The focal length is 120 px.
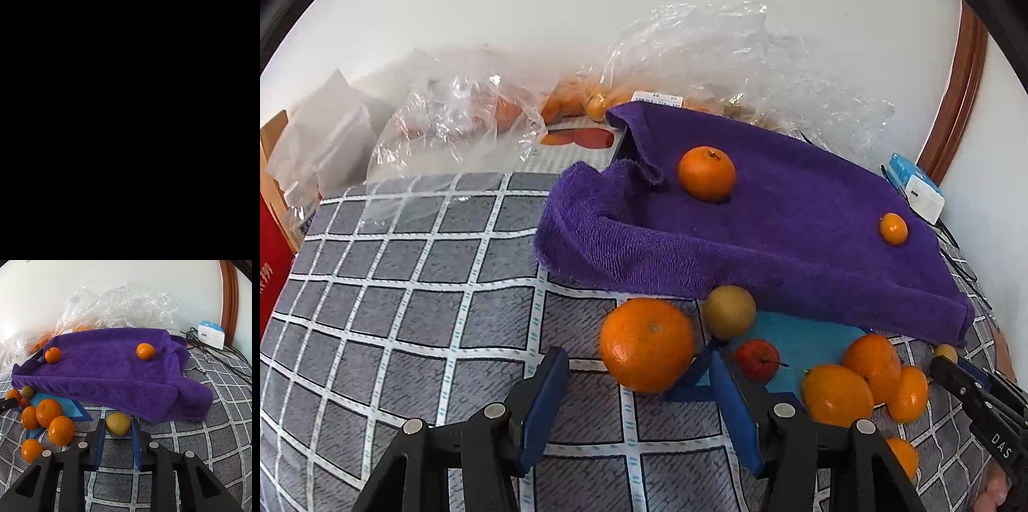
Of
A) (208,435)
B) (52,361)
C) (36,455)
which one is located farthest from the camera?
(52,361)

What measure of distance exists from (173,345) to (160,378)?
0.215 ft

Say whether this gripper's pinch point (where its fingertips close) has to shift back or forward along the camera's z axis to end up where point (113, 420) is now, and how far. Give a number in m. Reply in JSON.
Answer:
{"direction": "back", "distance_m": 0.018}

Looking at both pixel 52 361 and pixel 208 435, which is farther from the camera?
pixel 52 361

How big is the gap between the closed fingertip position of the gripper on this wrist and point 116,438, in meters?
0.015

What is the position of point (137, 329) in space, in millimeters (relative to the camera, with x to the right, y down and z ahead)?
(30, -141, 272)

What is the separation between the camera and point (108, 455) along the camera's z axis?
0.107m

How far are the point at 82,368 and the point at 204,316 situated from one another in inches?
19.75

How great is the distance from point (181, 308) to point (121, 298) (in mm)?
231

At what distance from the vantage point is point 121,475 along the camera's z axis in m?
0.091

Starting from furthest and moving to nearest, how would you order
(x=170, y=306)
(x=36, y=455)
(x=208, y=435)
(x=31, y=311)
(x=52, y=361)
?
(x=31, y=311) > (x=170, y=306) > (x=52, y=361) > (x=208, y=435) > (x=36, y=455)

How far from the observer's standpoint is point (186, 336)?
32.3 centimetres

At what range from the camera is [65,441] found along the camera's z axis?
10.6 cm

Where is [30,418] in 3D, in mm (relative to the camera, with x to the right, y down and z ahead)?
(-128, 43, 119)

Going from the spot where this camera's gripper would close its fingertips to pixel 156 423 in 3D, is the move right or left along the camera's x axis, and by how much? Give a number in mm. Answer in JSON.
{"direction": "right", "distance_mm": 43}

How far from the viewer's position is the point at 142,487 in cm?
8.1

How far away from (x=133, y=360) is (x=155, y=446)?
0.560ft

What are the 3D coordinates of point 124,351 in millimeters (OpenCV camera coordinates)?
(-3, -72, 246)

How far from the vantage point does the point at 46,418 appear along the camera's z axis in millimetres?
120

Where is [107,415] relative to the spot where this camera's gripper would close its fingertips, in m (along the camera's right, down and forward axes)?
(-0.016, -0.006, 0.017)

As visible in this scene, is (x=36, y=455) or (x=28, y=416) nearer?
(x=36, y=455)

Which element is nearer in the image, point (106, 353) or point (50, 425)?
point (50, 425)

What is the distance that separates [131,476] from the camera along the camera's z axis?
9.0 cm

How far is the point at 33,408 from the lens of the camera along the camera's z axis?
0.428ft

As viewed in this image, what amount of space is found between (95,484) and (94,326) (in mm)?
409

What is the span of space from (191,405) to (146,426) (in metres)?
0.057

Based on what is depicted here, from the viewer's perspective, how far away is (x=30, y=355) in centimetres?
34.2
